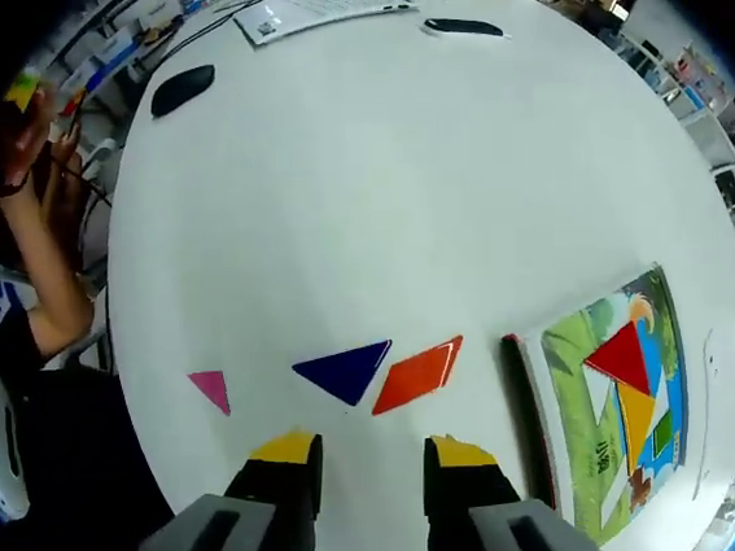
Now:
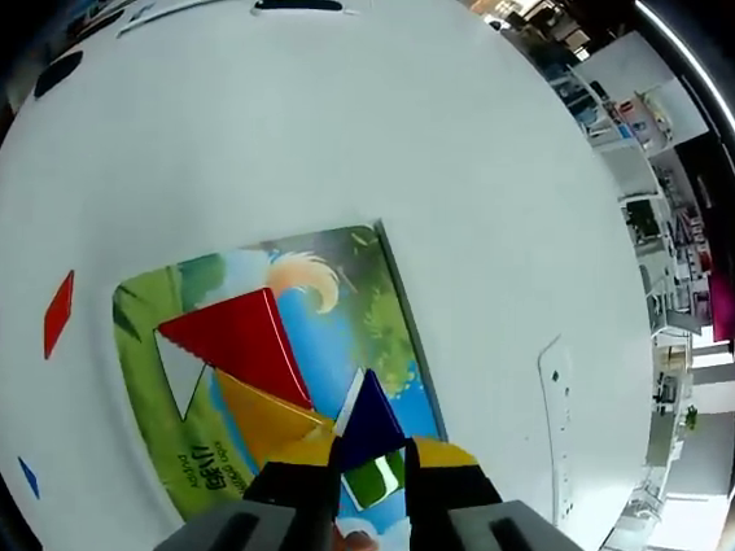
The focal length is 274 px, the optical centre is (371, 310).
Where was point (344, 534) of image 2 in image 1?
[643, 481]
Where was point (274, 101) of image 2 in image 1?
[549, 149]
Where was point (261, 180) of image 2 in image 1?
[584, 230]
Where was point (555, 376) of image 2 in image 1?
[711, 360]
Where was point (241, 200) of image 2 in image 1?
[581, 248]
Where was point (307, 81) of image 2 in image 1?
[553, 126]
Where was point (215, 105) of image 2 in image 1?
[507, 146]
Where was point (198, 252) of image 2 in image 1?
[570, 293]
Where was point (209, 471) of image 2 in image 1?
[602, 458]
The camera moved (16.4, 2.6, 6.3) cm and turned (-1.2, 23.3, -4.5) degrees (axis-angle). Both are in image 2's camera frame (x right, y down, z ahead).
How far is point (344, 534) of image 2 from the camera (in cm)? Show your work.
In image 1: (643, 481)
Lens distortion: too large to triangulate
Estimated depth ≈ 11.3 cm
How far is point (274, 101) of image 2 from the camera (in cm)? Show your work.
In image 1: (549, 149)
Lens distortion: too large to triangulate
Estimated depth ≈ 15.8 cm
